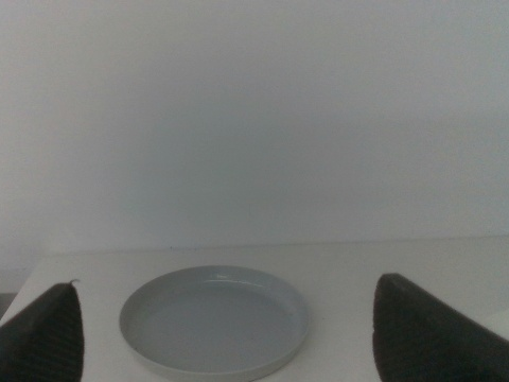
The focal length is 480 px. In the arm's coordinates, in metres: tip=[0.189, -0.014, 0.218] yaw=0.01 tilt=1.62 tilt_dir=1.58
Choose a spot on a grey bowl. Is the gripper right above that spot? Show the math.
Grey bowl: at (215, 318)
Going straight down, the gripper lands: below the image
Offset right in the image ≈ -0.003 m
Offset up in the image ≈ 0.313 m
Image right, in the arm's axes = (cos(yaw), sin(yaw)) = (cos(0.01), sin(0.01)) = (1.000, 0.010)
Image up, in the arm's axes = (-sin(yaw), cos(yaw)) = (-0.010, 1.000)
Move = offset right × image right + offset up × image up = -0.003 × (1.000, 0.010) + 0.313 × (-0.010, 1.000) = (-0.006, 0.313) m
Goal = tip + move = (0.189, -0.014) + (-0.006, 0.313) = (0.183, 0.299) m
Distance to move = √((-0.006)² + 0.313²) = 0.313 m
Lined up (within 0.02 m)? 0.313 ≥ 0.02, so no
